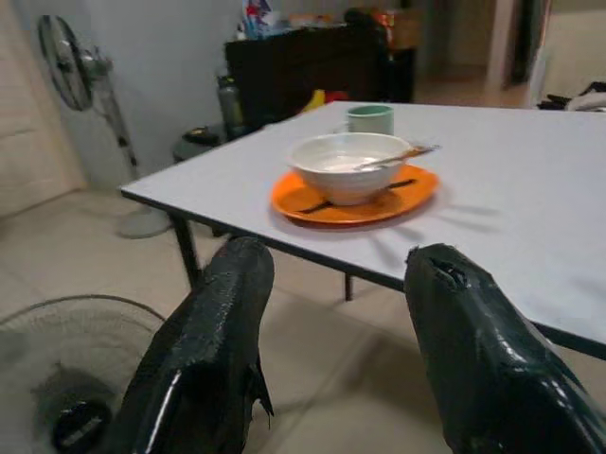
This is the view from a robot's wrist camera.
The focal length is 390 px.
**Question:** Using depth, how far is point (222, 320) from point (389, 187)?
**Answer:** 49.2 cm.

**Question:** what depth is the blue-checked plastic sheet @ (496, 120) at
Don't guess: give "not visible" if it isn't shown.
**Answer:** not visible

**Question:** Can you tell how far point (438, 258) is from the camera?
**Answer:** 8.4 cm.

